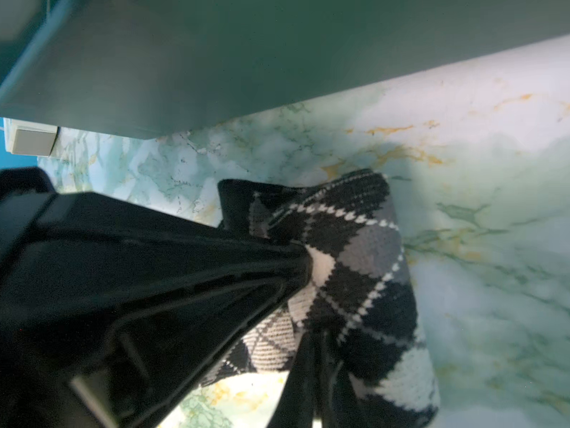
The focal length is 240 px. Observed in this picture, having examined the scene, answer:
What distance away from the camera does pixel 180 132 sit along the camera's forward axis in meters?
0.181

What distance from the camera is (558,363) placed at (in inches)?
2.47

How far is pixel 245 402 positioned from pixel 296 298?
0.090 meters

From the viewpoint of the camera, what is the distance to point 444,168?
0.266 ft

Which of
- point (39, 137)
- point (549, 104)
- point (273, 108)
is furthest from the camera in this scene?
point (39, 137)

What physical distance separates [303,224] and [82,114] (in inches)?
5.32

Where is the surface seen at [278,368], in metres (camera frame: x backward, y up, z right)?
(-0.111, -0.066, -0.002)

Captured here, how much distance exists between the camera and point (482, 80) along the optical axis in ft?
0.240

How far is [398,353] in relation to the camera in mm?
71

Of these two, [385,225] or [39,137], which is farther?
[39,137]

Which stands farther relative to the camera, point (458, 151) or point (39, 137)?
point (39, 137)

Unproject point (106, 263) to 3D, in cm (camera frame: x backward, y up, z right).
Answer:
(-6.5, -1.1, -4.3)

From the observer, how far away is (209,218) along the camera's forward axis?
170mm

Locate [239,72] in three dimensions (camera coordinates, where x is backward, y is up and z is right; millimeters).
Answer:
(-88, 48, -16)

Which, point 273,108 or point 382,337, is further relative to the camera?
point 273,108

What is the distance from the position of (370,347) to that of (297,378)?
0.080 ft

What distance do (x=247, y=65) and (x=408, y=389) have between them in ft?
0.364

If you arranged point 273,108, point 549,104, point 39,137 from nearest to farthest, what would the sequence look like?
point 549,104
point 273,108
point 39,137

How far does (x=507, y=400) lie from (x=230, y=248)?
103mm

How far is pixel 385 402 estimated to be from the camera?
0.235 feet

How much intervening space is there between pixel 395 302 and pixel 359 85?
0.082 metres

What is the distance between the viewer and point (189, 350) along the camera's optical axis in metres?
0.091

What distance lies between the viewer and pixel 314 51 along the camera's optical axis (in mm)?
73
